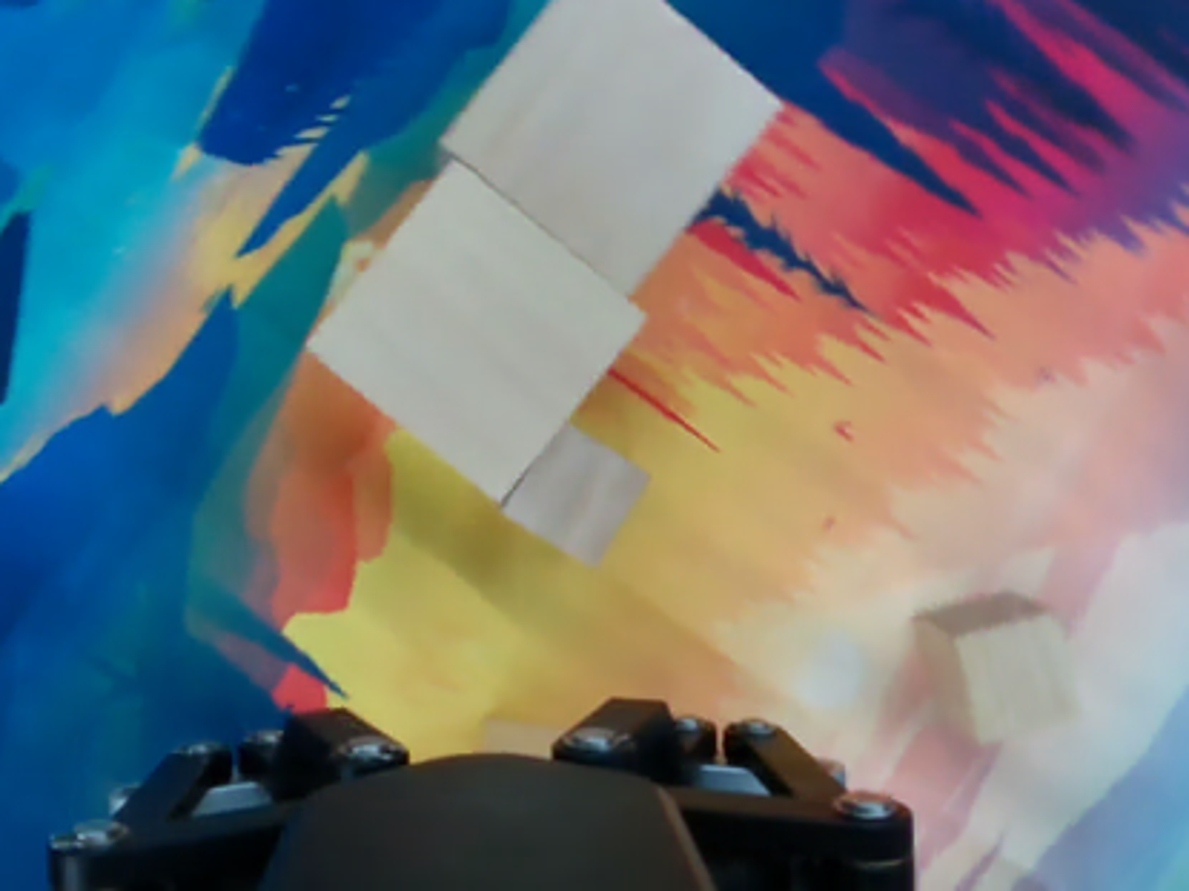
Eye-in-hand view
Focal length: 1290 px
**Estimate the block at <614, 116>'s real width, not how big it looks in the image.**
6.0 cm

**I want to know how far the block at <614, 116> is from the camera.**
31.4 cm

